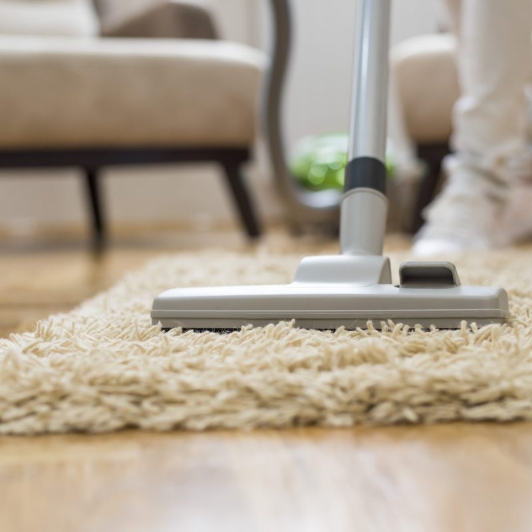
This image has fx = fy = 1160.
the vacuum cleaner nozzle at pixel (338, 298) longest visible dimension (metres): 0.28
lens-to-vacuum cleaner nozzle at pixel (338, 298) distance (metres): 0.91
distance from camera to the black sofa leg at pixel (428, 179) (metres): 1.87
